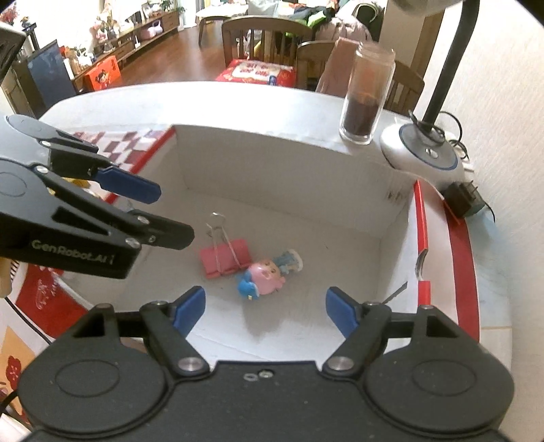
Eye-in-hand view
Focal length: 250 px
Operator: Going by depth from the camera, is the surface at (301, 182) the nearer one relative to the surface at (427, 320)? Reply YES or NO.
Robot: NO
Operator: farther from camera: the surface at (272, 245) or the surface at (225, 43)?
Robot: The surface at (225, 43)
Operator: Need the farther of the surface at (430, 210) and the surface at (468, 124) from the camera.
Robot: The surface at (468, 124)
Operator: Quick one: depth of the surface at (210, 353) in cm?
Robot: 22.2 cm
Operator: What is the distance between the surface at (225, 43) and the surface at (301, 182), measured point to point in cm?
Robot: 115.8 cm
